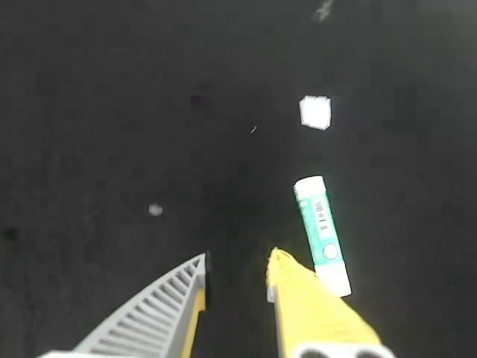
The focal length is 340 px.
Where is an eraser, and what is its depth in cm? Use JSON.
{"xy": [314, 112], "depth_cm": 28.0}
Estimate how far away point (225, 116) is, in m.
0.26
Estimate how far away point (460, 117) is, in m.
0.32
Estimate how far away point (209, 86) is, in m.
0.26
